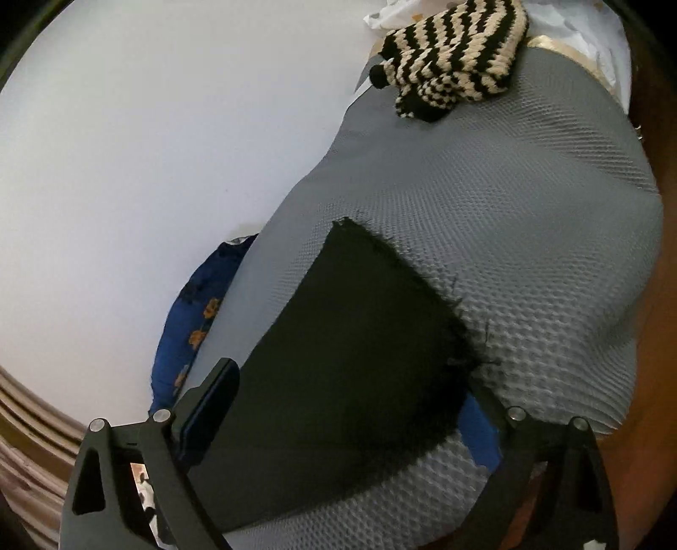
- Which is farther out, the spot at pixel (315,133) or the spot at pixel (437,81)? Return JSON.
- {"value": "spot at pixel (315,133)"}
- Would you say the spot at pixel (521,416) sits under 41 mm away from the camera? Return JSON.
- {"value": false}
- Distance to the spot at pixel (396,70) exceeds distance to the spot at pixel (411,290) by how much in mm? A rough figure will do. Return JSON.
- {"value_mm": 172}
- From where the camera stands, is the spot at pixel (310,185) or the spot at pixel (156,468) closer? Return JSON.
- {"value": "spot at pixel (156,468)"}
